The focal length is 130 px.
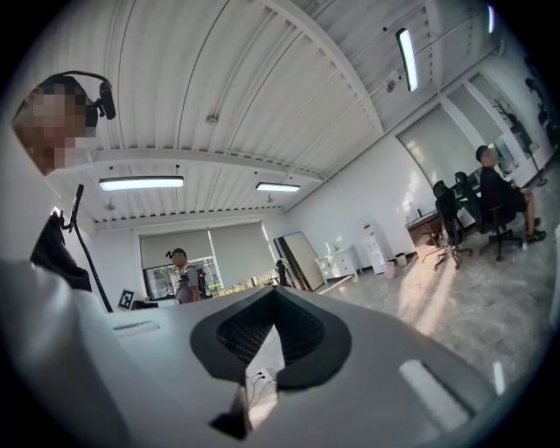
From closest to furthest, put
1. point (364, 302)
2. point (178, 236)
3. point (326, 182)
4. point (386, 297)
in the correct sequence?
point (386, 297)
point (364, 302)
point (178, 236)
point (326, 182)

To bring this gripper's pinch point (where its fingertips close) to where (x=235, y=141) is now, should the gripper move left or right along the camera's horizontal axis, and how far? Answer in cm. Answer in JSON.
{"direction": "left", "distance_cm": 58.4}

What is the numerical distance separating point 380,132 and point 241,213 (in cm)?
426.2

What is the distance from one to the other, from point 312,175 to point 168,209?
3.67m

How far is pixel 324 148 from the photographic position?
2.59 metres

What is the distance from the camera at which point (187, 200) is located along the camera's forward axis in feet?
8.45

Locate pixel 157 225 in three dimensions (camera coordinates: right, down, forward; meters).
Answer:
(-2.829, 0.118, 2.539)

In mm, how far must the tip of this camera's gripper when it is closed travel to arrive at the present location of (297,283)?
4167

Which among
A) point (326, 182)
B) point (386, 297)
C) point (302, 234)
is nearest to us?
point (386, 297)

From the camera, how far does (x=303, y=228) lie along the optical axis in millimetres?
4656

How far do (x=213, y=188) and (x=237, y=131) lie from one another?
1.37m

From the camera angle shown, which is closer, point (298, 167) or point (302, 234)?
point (298, 167)

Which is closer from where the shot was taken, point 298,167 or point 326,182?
point 298,167

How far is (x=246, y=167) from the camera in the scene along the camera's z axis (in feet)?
6.85

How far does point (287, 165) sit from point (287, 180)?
2.073ft

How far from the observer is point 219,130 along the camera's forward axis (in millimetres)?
1498

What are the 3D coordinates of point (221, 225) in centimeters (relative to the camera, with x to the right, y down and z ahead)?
(-153.6, 14.0, 363.2)

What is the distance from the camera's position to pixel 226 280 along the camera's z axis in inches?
125.12

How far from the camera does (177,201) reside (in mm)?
2445

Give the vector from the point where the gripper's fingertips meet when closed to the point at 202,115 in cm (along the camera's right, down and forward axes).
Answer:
(-85.7, -130.5, 109.6)

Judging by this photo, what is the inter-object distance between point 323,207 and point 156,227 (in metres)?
4.64

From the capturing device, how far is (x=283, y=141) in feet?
6.85

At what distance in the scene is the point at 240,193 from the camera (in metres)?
3.18

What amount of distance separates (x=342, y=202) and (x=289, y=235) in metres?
1.93

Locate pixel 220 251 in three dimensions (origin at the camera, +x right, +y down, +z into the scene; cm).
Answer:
(-148.9, 85.2, 341.5)

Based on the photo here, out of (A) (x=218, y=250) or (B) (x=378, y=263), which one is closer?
(B) (x=378, y=263)

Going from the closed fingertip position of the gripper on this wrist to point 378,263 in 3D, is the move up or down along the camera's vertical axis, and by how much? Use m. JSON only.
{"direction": "down", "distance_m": 0.925}
